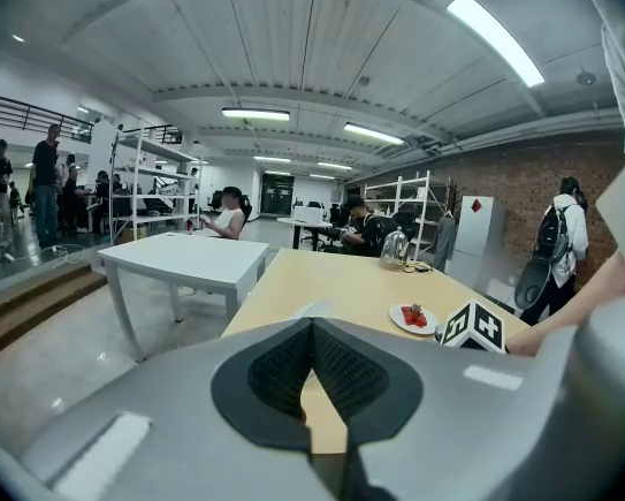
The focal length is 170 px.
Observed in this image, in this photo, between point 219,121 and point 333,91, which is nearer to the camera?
point 333,91

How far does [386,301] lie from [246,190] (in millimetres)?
5425

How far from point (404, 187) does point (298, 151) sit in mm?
3120

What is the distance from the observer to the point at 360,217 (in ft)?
6.23

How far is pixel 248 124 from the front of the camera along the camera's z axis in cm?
290.8

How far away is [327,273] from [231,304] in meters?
0.42

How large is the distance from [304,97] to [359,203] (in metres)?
1.90

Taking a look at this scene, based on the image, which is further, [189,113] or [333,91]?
[189,113]

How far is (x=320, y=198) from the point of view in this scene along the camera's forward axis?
17.251 feet

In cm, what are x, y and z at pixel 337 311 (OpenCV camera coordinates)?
(7.4, 18.0, 49.8)

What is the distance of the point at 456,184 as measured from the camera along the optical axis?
8.656 ft

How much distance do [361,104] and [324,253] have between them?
2680 mm

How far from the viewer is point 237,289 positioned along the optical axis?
593 mm

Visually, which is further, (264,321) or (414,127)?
(414,127)

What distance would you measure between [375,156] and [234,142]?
406.5 centimetres

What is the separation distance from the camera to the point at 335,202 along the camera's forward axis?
5.44 metres

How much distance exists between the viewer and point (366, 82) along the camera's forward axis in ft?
5.52

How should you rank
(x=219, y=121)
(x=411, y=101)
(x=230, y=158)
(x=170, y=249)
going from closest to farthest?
1. (x=170, y=249)
2. (x=411, y=101)
3. (x=219, y=121)
4. (x=230, y=158)

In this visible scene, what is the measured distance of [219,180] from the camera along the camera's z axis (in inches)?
190.45

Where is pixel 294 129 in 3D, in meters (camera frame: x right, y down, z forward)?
(-0.428, -2.858, 3.532)

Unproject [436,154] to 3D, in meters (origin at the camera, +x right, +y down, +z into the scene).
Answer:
(2.643, -1.960, 2.889)

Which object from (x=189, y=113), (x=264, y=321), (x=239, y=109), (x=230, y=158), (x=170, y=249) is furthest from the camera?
(x=230, y=158)

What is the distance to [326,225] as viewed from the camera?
2705mm
